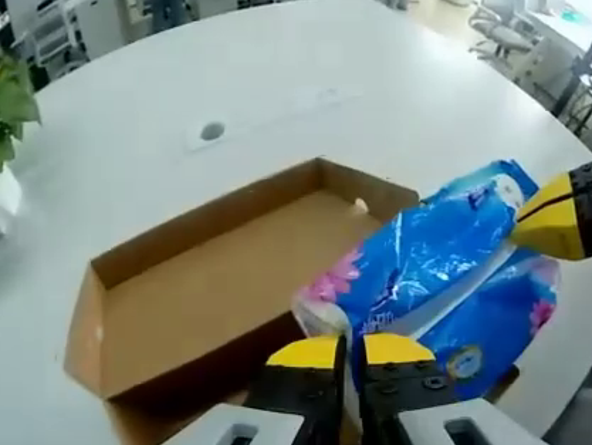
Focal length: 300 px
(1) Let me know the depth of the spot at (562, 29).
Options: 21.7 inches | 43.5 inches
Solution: 43.5 inches
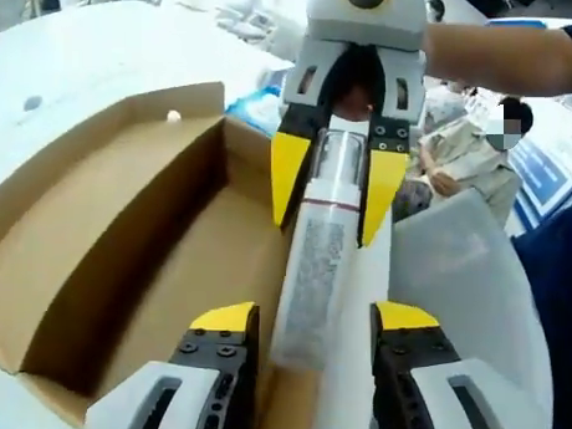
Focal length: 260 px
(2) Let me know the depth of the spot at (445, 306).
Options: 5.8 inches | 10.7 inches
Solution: 10.7 inches
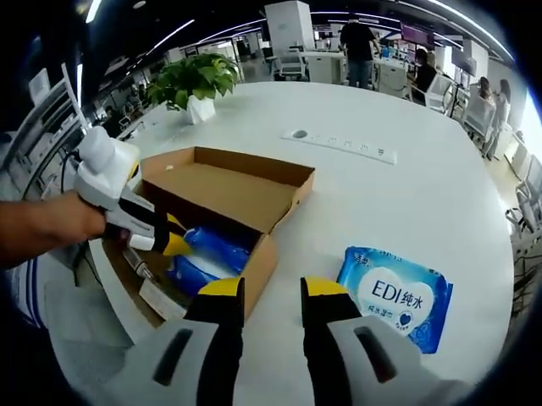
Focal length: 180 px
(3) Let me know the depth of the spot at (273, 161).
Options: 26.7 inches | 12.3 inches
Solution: 12.3 inches
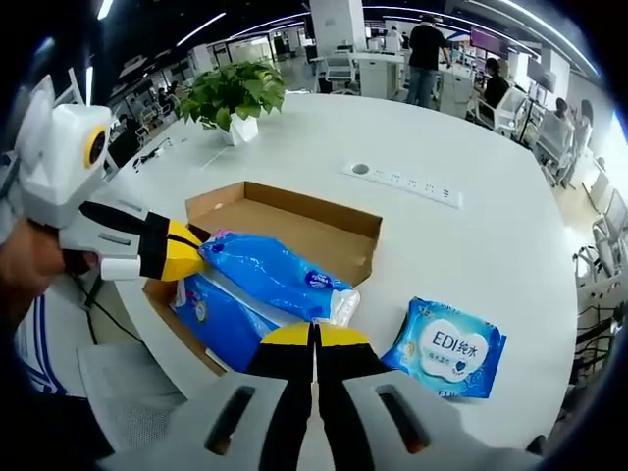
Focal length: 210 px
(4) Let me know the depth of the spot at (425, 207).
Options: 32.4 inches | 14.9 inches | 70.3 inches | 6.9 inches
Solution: 14.9 inches
